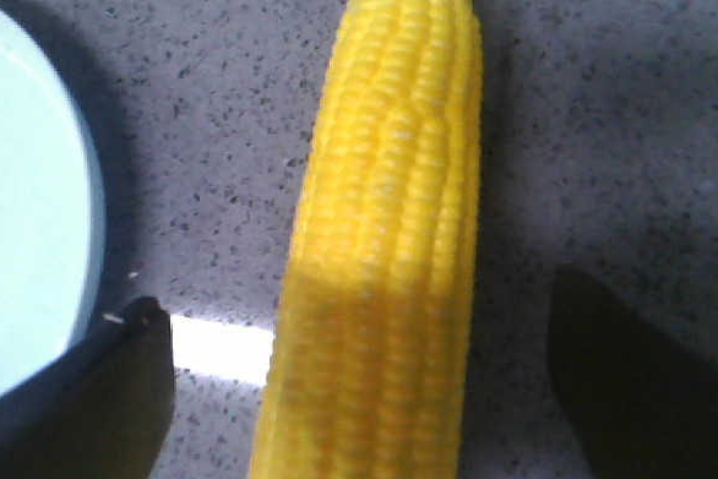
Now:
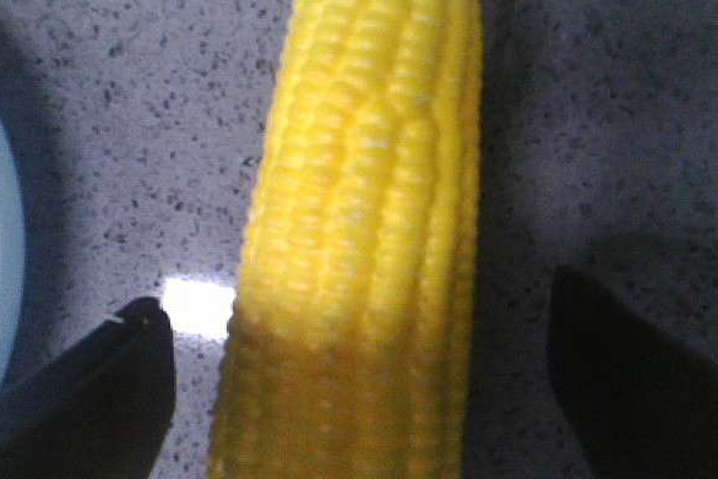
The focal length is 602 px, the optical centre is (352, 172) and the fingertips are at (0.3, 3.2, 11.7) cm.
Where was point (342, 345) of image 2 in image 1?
[376, 284]
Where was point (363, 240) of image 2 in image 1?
[392, 207]
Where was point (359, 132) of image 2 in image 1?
[390, 127]
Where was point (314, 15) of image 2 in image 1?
[355, 40]
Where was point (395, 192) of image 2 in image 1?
[416, 173]
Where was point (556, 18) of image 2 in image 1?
[542, 49]
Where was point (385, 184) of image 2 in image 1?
[409, 166]
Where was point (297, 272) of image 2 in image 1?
[341, 232]
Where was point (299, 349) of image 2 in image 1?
[343, 289]
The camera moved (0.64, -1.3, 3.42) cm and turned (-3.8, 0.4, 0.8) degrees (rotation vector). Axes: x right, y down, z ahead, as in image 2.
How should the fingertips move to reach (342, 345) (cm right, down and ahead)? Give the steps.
In image 1: (376, 284)
Lens distortion: small
With the camera's turn undone = (376, 284) rotated by (3.8, -0.4, -0.8) degrees = (373, 243)
Shift in y = 243 - 345 = -102 px
Pixels from centre = 243 - 172 = 71 px
Depth = (focal length × move down - pixels from centre × move ahead) / shift = (602 × (-1.3) - 71 × 3.42) / (-102) = (-782.6 - 242.82) / (-102) = -1025.42 / (-102) = 10.1 cm
Right of the camera = (x - centre x) × depth / focal length = (342 - 352) × 10.1 / 602 = -0.2 cm
Down from the camera = (y - centre y) × depth / focal length = (345 - 172) × 10.1 / 602 = 2.9 cm
From the fingertips = (right, down, depth) - fingertips = (-0.2, 2.9, 10.1) - (0.3, 3.2, 11.7) = (-0.5, -0.3, -1.6) cm
Between the fingers? yes
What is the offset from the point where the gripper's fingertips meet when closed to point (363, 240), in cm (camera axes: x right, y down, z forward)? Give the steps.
In image 1: (392, 207)
Lens distortion: small
With the camera's turn undone = (392, 207) rotated by (3.8, -0.4, -0.8) degrees = (388, 166)
Shift in y = 166 - 240 = -74 px
Pixels from centre = 166 - 172 = -6 px
Depth = (focal length × move down - pixels from centre × move ahead) / shift = (602 × (-1.3) - (-6) × 3.42) / (-74) = (-782.6 - (-20.52)) / (-74) = -762.08 / (-74) = 10.3 cm
Right of the camera = (x - centre x) × depth / focal length = (363 - 352) × 10.3 / 602 = 0.2 cm
Down from the camera = (y - centre y) × depth / focal length = (240 - 172) × 10.3 / 602 = 1.2 cm
From the fingertips = (right, down, depth) - fingertips = (0.2, 1.2, 10.3) - (0.3, 3.2, 11.7) = (-0.1, -2.0, -1.4) cm
Between the fingers? no
